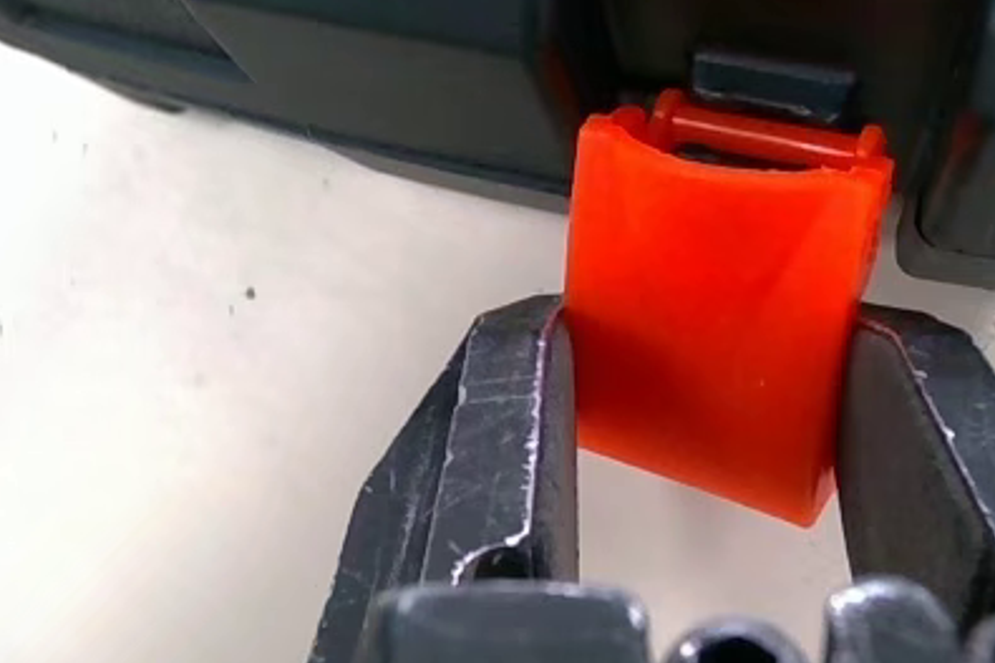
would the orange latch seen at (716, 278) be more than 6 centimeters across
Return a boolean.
False
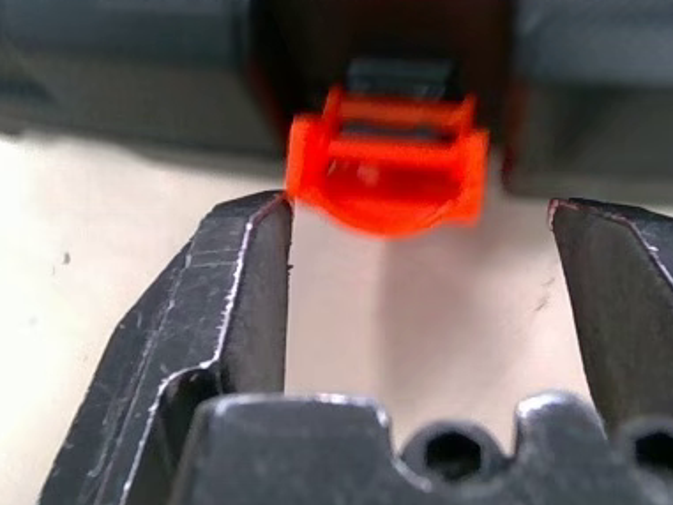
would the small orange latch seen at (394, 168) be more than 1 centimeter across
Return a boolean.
True
